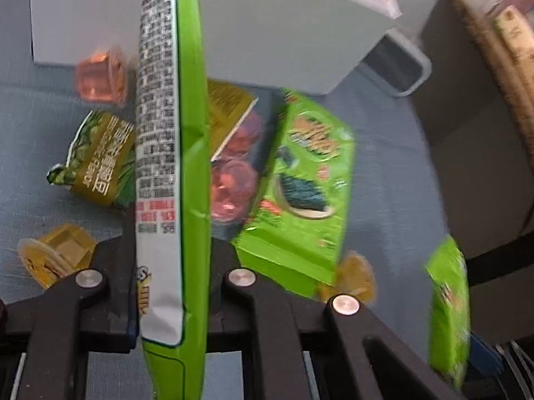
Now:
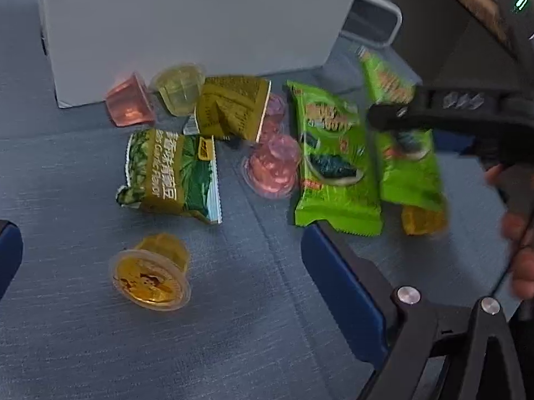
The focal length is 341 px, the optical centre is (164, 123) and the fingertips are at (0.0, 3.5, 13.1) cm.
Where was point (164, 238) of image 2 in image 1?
[81, 233]
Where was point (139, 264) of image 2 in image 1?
[44, 257]
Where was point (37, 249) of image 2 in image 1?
out of view
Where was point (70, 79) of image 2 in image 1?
[48, 36]
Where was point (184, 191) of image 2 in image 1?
[118, 189]
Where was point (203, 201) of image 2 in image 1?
[134, 204]
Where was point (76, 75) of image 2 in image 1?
[56, 33]
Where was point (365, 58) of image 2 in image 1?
[374, 100]
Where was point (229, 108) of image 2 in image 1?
[196, 114]
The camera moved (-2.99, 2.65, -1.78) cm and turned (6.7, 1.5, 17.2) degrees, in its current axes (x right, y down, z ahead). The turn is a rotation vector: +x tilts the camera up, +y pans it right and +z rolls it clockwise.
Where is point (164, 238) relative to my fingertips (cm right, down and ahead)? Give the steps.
In image 1: (81, 233)
Lens distortion: small
Corrected for the turn = (81, 233) rotated by (-6.7, -1.5, -17.2) degrees = (112, 302)
Shift in y = 302 - 238 = 64 px
Pixels from centre = 302 - 123 = 179 px
Depth = (focal length · move down - pixels from centre · move ahead) / shift = (341 · 2.65 - 179 · (-1.78)) / 64 = (903.65 - (-318.62)) / 64 = 1222.27 / 64 = 19.1 cm
Right of the camera ≈ 0.0 cm
Down from the camera ≈ 6.7 cm
Offset = (right, down, depth) - fingertips = (0.0, 6.7, 19.1) - (0.0, 3.5, 13.1) = (0.0, 3.2, 6.0) cm
Between the fingers? no
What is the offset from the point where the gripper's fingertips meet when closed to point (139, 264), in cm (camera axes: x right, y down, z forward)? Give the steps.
In image 1: (44, 257)
Lens distortion: too large to triangulate
Estimated depth ≈ 16.3 cm
Right of the camera ≈ -1.3 cm
Down from the camera ≈ 7.2 cm
Offset = (right, down, depth) - fingertips = (-1.3, 7.2, 16.3) - (0.0, 3.5, 13.1) = (-1.3, 3.7, 3.2) cm
Between the fingers? no
